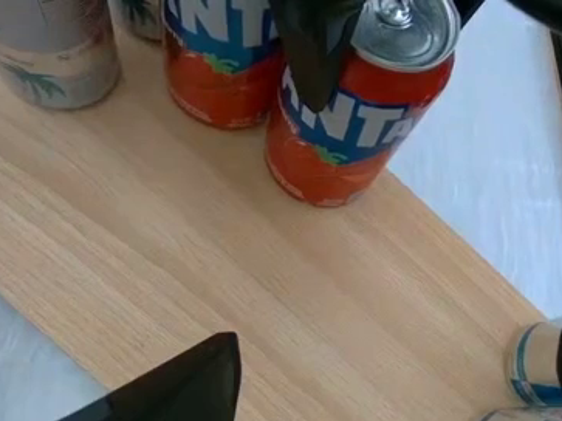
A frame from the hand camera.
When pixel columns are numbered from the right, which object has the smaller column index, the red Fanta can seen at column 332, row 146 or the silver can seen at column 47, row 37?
the red Fanta can
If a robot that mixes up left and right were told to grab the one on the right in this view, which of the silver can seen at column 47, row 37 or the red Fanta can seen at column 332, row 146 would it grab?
the silver can
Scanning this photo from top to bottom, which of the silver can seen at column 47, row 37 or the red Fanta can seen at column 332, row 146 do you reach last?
the red Fanta can
